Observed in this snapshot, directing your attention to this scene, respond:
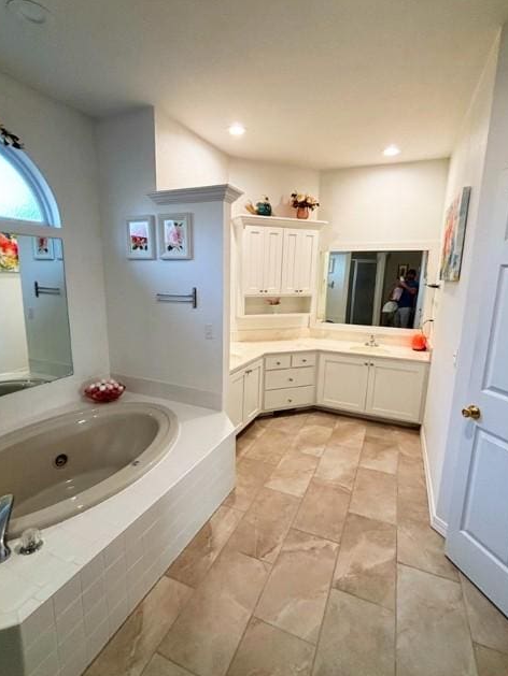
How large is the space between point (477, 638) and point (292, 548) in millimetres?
897

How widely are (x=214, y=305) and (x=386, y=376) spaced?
200 cm

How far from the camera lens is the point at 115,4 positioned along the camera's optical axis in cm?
145

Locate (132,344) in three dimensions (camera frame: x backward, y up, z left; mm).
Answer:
(-2808, -61, 1061)

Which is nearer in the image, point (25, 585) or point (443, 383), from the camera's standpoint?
point (25, 585)

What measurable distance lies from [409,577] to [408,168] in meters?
3.64

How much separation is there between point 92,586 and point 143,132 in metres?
2.77

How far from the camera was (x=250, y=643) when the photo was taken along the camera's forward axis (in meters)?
1.40

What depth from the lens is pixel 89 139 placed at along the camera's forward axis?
8.34ft

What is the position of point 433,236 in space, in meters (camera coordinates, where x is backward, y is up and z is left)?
(-3.52, 1.07, -1.90)

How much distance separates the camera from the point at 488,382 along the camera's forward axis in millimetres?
1612

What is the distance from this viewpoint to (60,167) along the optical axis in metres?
2.37

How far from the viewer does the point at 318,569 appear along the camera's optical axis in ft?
5.83

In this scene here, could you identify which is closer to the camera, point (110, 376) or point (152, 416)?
point (152, 416)

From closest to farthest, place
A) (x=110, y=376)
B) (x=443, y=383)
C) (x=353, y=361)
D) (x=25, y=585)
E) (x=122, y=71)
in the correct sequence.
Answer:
(x=25, y=585) → (x=122, y=71) → (x=443, y=383) → (x=110, y=376) → (x=353, y=361)

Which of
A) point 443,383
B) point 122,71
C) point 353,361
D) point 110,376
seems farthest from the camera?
point 353,361

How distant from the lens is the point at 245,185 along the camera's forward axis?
11.8 ft

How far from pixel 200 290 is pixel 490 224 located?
71.1 inches

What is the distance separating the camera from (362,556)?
6.13 ft

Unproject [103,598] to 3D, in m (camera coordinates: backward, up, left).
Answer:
(-1.33, -1.09, 0.63)

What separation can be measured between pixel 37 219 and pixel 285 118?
2.01 metres

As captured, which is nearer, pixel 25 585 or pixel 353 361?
pixel 25 585

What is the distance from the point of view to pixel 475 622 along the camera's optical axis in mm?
1528
